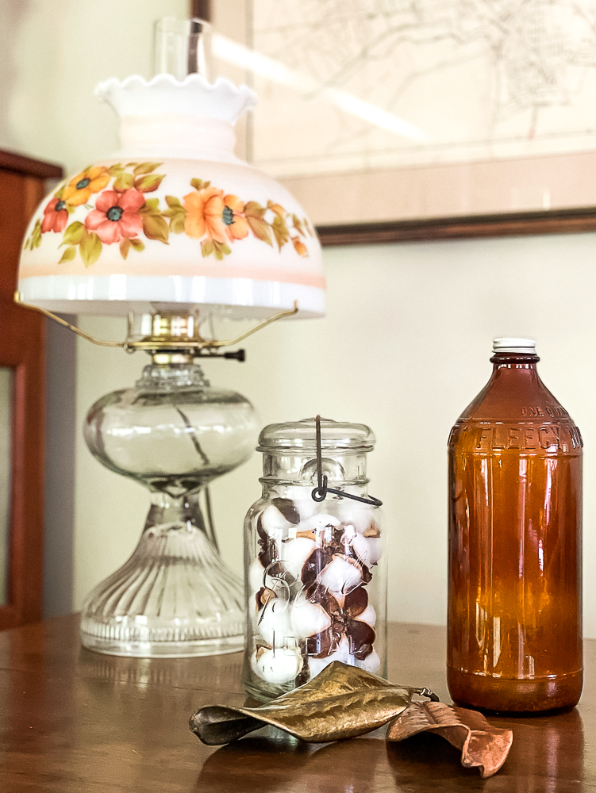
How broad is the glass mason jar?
97 millimeters
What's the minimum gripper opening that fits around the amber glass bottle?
88 millimeters
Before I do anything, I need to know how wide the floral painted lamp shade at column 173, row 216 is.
214 millimeters
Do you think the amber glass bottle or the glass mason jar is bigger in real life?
the amber glass bottle
